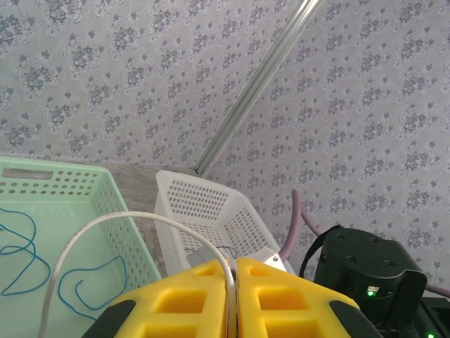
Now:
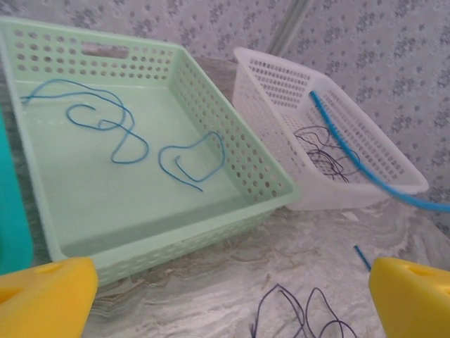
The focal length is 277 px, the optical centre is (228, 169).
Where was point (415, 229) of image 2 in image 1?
out of view
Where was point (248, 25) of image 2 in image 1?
[182, 140]
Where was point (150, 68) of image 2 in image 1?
[73, 187]
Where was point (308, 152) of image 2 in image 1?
hidden
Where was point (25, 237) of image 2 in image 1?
out of view
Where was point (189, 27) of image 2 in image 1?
[125, 141]
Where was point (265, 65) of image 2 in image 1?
[186, 185]
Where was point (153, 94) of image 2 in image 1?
[73, 209]
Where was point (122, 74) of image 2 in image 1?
[43, 192]
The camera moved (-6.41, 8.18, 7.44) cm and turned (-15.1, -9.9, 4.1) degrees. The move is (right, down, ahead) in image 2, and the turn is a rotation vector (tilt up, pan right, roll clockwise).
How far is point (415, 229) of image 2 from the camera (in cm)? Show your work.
In image 1: out of view, so can't triangulate
Depth by eye ≈ 54.0 cm
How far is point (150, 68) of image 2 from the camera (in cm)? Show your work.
In image 1: (73, 187)
Lens distortion: small
Without the rotation = (73, 187) rotated by (15.1, 9.9, -4.1) degrees = (129, 123)
Disparity in y = 123 - 68 = 55 px
Pixels from centre = 123 - 169 = -46 px
Depth = (focal length × move down - pixels from centre × move ahead) / disparity = (277 × 8.18 - (-46) × 7.44) / 55 = (2265.86 - (-342.24)) / 55 = 2608.1 / 55 = 47.4 cm
